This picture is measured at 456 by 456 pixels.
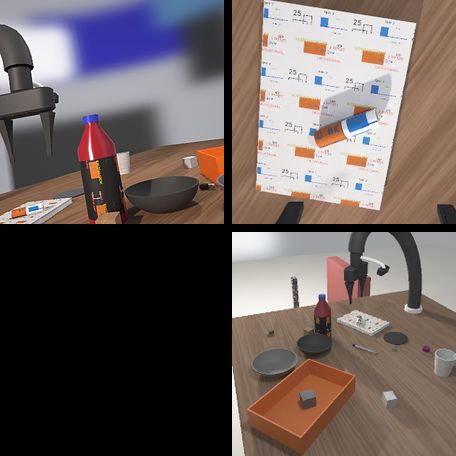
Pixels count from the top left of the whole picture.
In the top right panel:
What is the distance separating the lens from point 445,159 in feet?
0.956

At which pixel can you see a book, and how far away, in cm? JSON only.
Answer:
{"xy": [325, 91], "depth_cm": 26.8}

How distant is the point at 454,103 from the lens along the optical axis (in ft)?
0.880

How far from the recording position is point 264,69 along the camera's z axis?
26.9 centimetres

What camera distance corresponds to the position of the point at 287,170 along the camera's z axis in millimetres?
307

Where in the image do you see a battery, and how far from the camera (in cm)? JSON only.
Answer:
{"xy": [347, 129], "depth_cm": 26.0}

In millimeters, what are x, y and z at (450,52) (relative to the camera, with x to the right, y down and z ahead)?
(104, -58, 251)

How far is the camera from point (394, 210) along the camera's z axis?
1.060ft

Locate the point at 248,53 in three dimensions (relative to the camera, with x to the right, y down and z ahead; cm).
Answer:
(-9.6, -6.1, 27.8)

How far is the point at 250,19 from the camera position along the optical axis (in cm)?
26.6

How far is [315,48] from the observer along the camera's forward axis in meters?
0.255

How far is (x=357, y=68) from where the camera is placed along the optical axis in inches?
10.08
